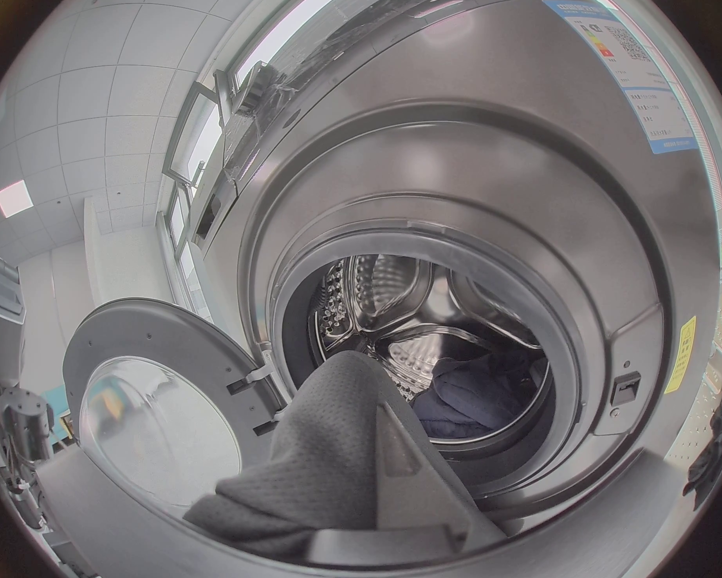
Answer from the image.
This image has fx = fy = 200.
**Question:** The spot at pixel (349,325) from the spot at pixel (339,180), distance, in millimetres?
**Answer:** Just about 453 mm.

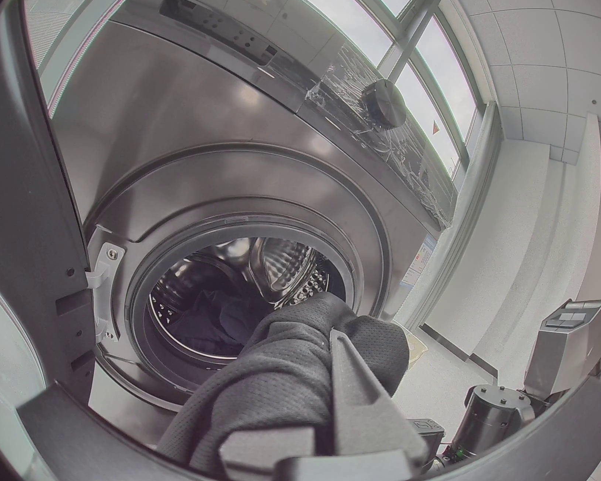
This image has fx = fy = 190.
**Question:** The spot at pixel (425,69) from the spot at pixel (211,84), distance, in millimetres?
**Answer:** Just about 1715 mm.

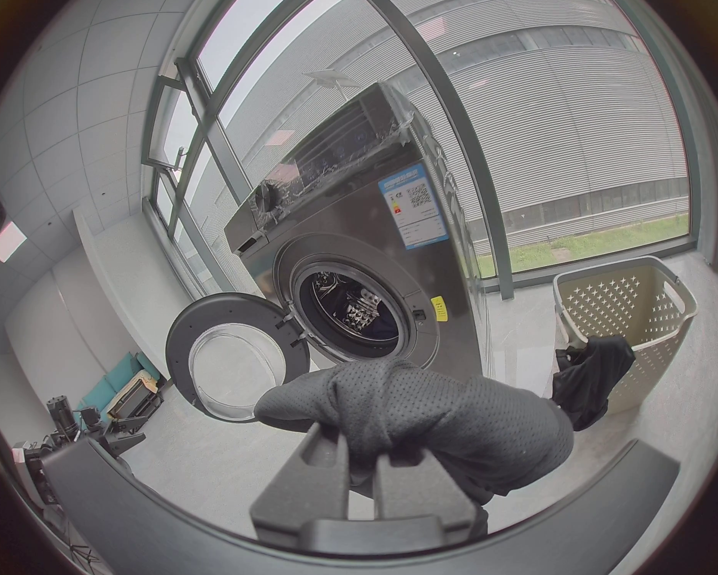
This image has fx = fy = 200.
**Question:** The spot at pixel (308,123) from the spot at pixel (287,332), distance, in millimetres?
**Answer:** Just about 1164 mm.

